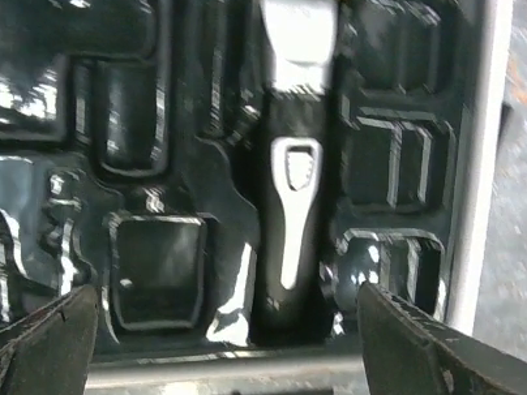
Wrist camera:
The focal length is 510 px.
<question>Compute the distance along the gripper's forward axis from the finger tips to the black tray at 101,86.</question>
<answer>roughly 133 millimeters</answer>
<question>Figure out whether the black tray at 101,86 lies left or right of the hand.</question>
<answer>left</answer>
